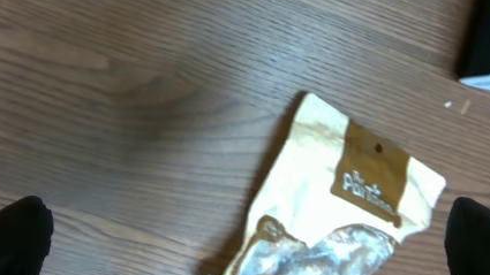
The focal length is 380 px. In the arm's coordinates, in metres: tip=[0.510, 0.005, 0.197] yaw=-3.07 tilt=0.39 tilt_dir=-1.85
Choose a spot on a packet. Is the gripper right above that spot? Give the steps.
Packet: pixel (348, 193)
Going straight down, the gripper lands at: (204, 103)
Offset right in the image ≈ 0.108 m
Offset up in the image ≈ -0.065 m
Image right, in the arm's axes = (cos(yaw), sin(yaw)) = (cos(-3.07), sin(-3.07)) = (-0.997, -0.072)
Image up, in the arm's axes = (-sin(yaw), cos(yaw)) = (0.072, -0.997)
Move = offset right * image right + offset up * image up = 0.108 * (-0.997, -0.072) + (-0.065) * (0.072, -0.997) = (-0.112, 0.057) m
Target = tip + move = (0.510, 0.005) + (-0.112, 0.057) = (0.398, 0.062) m
Distance to move = sqrt((-0.112)^2 + 0.057^2) = 0.126 m
Lined up (within 0.02 m)? 0.126 >= 0.02, so no
